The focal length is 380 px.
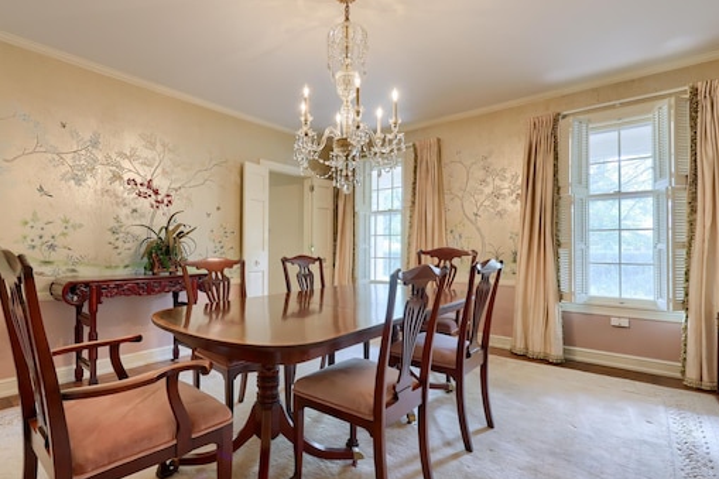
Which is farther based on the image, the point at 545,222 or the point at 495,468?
the point at 545,222

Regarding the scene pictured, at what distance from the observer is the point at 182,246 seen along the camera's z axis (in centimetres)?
363

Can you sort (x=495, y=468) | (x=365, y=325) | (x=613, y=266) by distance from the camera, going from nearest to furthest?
(x=365, y=325) < (x=495, y=468) < (x=613, y=266)

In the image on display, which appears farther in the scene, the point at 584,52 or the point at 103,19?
the point at 584,52

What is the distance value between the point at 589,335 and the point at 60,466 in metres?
4.07

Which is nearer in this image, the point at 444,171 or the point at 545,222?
the point at 545,222

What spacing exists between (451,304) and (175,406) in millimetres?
1529

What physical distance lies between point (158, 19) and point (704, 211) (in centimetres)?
428

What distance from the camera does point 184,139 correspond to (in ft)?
12.1

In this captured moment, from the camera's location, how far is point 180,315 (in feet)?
5.86

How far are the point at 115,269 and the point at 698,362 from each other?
189 inches

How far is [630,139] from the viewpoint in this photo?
3.70m

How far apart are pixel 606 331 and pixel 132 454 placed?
3909mm

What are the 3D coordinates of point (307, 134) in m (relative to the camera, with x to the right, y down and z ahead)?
(-0.34, -0.66, 2.38)

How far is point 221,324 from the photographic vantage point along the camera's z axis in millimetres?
1641

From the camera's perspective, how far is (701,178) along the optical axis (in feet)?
10.7

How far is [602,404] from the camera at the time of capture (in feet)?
9.10

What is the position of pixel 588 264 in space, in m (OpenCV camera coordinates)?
(2.15, 0.24, 3.83)

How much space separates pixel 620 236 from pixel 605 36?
5.75 feet

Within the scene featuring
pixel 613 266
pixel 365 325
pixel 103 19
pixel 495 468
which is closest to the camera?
pixel 365 325

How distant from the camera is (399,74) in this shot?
340 centimetres

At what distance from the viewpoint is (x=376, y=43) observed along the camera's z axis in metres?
2.89

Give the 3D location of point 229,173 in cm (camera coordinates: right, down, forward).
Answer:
(-145, -73, 412)
